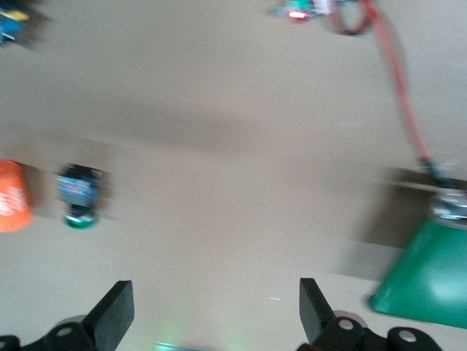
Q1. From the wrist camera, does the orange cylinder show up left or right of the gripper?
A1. left

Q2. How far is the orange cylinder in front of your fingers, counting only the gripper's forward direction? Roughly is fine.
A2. 186mm

